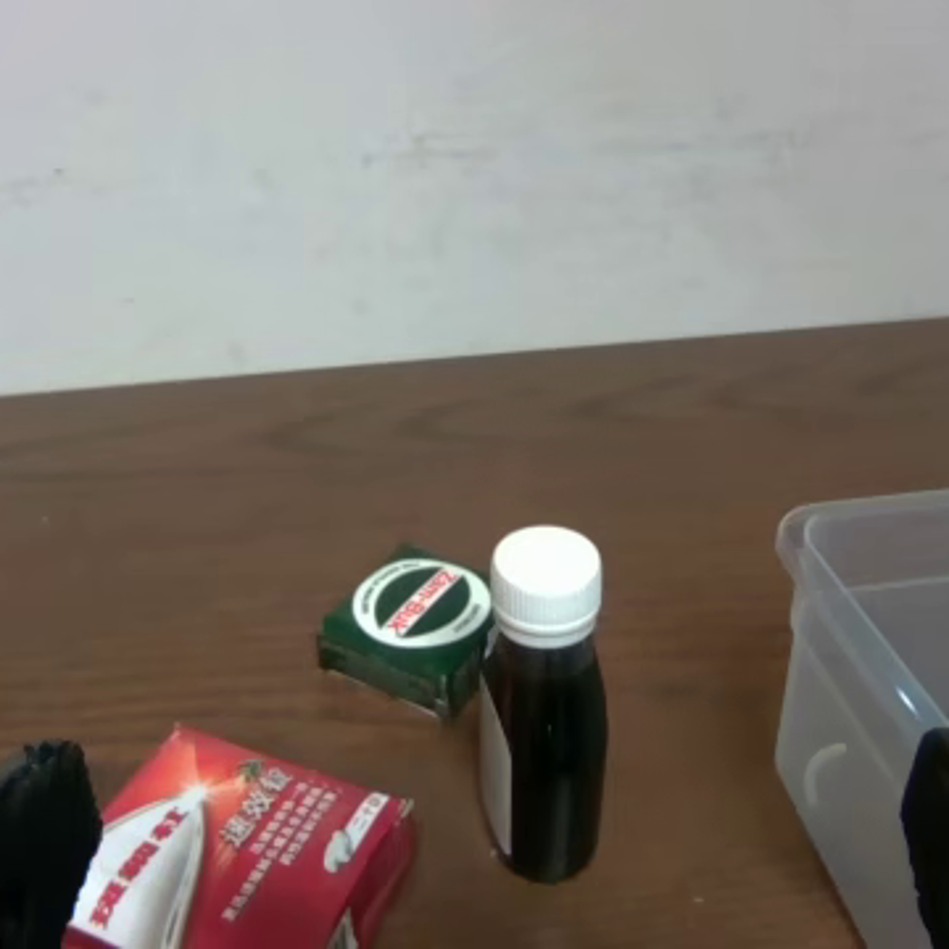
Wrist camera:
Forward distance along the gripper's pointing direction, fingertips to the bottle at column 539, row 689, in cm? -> Approximately 11.4 centimeters.
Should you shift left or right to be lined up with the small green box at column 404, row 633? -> The answer is left.
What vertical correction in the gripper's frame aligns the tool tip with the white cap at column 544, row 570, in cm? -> It's 4.9 centimeters down.
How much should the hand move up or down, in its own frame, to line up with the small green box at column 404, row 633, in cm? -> Move 13.0 centimeters down.
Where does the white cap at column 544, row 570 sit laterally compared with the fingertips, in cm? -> Probably 1.8 centimeters to the right.
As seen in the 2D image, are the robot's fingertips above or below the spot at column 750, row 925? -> In the 2D image, the robot's fingertips are above the spot at column 750, row 925.
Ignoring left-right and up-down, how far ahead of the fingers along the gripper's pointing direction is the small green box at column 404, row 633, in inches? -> Around 8.0 inches to go.
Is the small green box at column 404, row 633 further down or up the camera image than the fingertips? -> In the camera image, the small green box at column 404, row 633 appears further up.
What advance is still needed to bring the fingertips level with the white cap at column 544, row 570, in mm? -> Roughly 121 millimeters ahead of the tips.
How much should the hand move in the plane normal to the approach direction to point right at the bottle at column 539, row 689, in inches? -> It's 0.7 inches to the right and 3.3 inches down in the gripper's frame.
